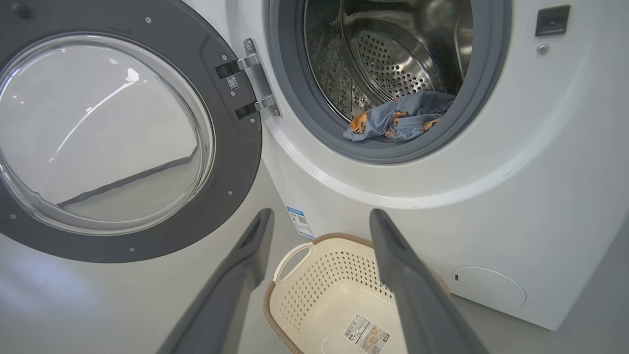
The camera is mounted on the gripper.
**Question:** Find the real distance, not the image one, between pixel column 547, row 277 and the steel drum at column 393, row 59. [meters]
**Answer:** 0.490 m

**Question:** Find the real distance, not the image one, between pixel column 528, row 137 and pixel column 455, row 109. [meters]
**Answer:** 0.074 m

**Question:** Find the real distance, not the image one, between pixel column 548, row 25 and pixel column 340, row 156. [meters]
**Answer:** 0.291 m

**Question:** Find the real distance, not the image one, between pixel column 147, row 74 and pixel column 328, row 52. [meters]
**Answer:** 0.392 m

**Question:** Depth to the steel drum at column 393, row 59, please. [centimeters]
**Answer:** 55.1 cm

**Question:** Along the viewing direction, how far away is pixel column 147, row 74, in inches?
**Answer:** 12.2 in

